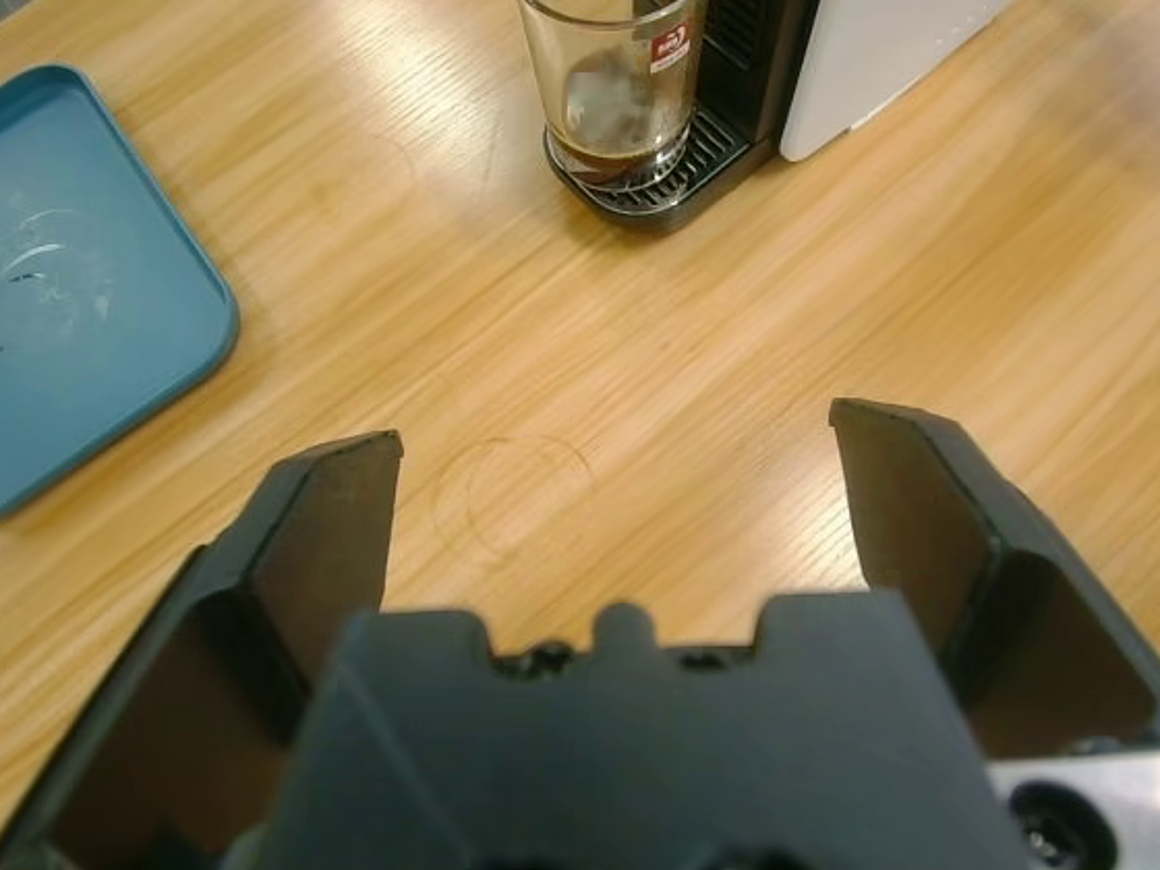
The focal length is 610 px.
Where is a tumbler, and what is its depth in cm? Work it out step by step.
Pixel: (612, 65)
Edges: (533, 63), (699, 63)
Size in the image = 699 − 533 = 166 px
Physical size ≈ 6.3 cm
Distance = focal length × physical size ÷ size in the image = 610 × 6.3 ÷ 166 = 23.2 cm
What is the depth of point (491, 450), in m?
0.284
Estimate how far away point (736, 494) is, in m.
0.276
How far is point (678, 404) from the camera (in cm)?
28.7
